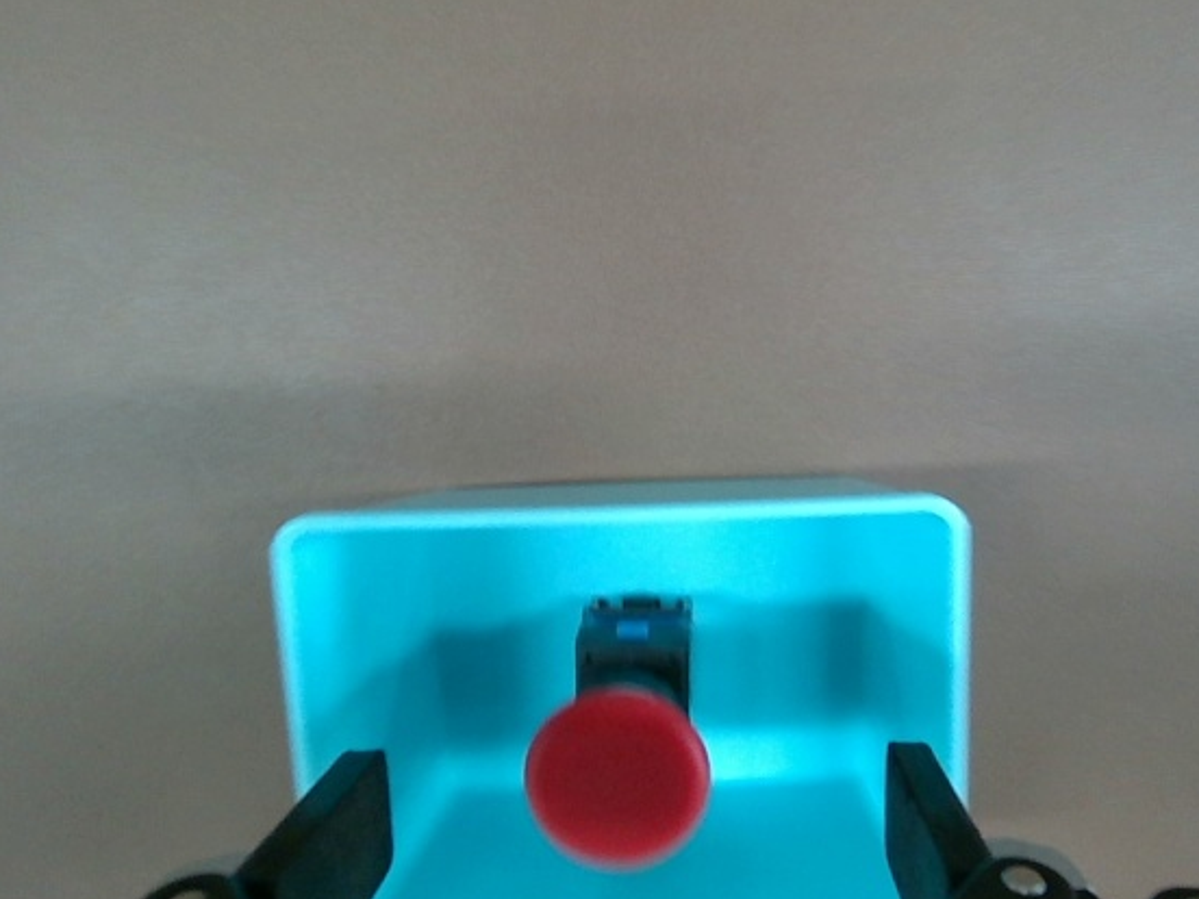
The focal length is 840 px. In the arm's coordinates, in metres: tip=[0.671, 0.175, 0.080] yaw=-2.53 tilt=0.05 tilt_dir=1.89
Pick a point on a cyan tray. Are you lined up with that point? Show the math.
Cyan tray: pixel (626, 539)
Going straight down, the gripper lands at: (643, 757)
Offset right in the image ≈ -0.010 m
Offset up in the image ≈ 0.024 m
Image right, in the arm's axes = (cos(yaw), sin(yaw)) = (cos(-2.53), sin(-2.53)) = (-0.819, -0.574)
Image up, in the arm's axes = (-sin(yaw), cos(yaw)) = (0.574, -0.819)
Move = offset right * image right + offset up * image up = -0.010 * (-0.819, -0.574) + 0.024 * (0.574, -0.819) = (0.022, -0.014) m
Target = tip + move = (0.671, 0.175) + (0.022, -0.014) = (0.693, 0.161) m
Length of the move = sqrt(0.022^2 + (-0.014)^2) = 0.026 m
Lined up (within 0.02 m)? 0.026 >= 0.02, so no
